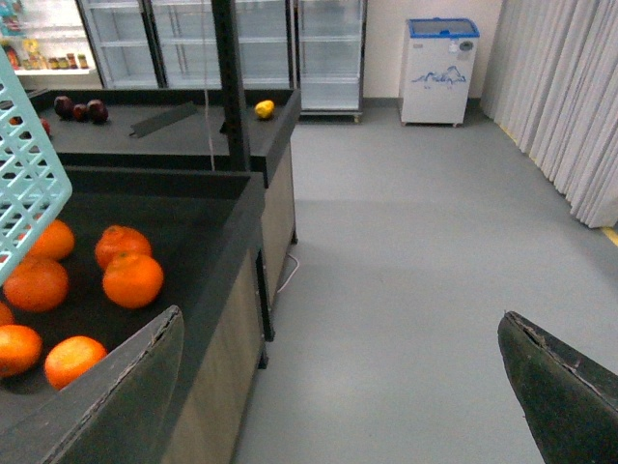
### What forward distance along the gripper's axis separates the fingertips from the basket near (35, 186)?
~28.3 centimetres.

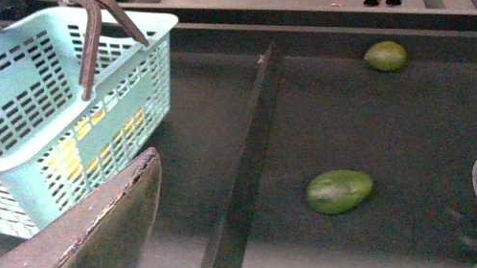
### What forward distance along the gripper's axis separates the fingertips from the basket near (50, 144)?
~22.8 centimetres.

